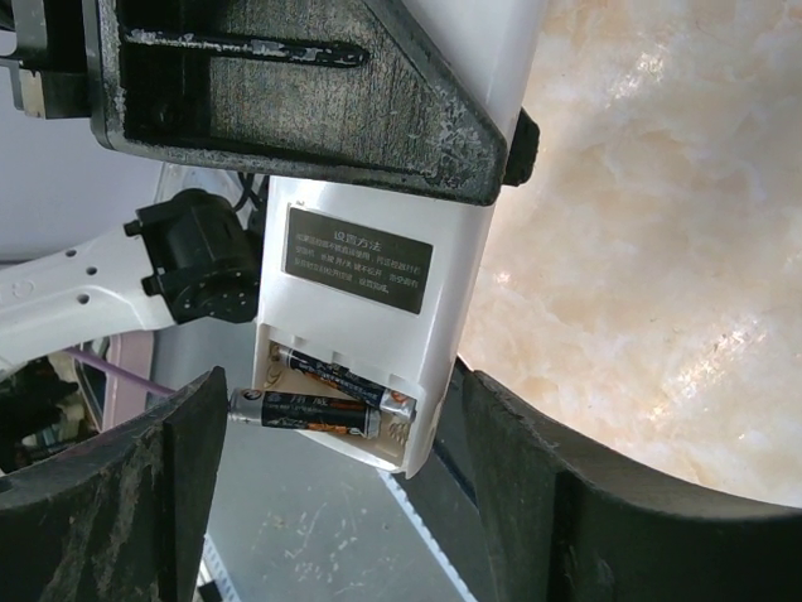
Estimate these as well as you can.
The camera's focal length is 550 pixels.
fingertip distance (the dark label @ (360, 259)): 1.5 in
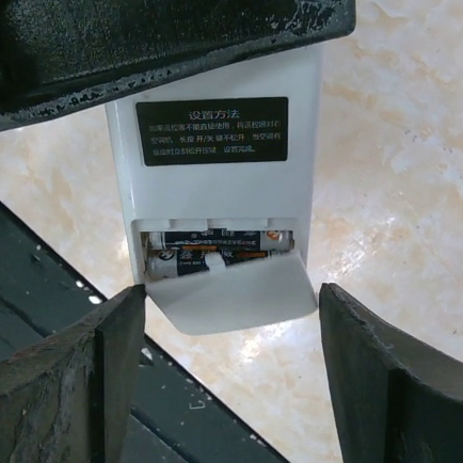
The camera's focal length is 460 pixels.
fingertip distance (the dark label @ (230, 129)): 2.2 in
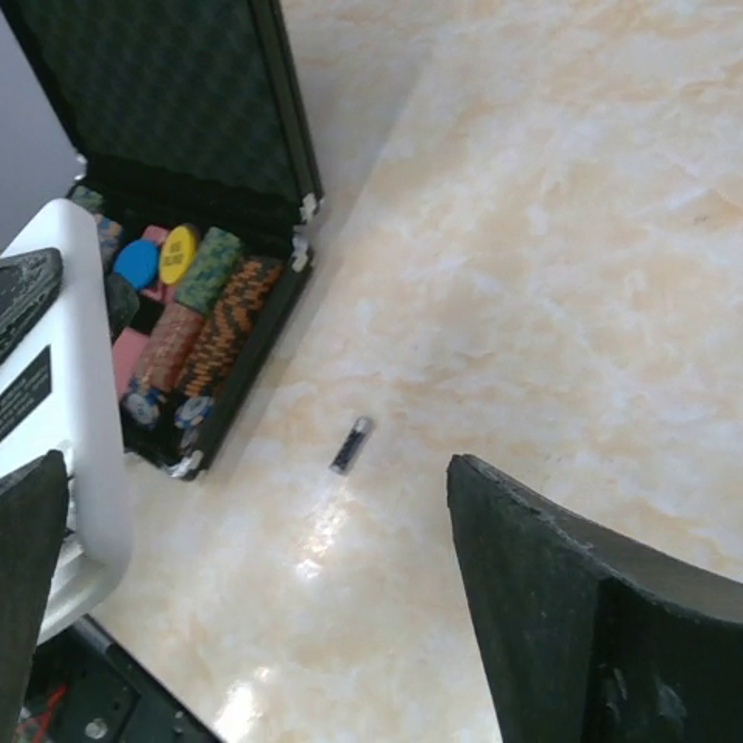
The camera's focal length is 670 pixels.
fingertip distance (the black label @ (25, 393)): 2.8 in
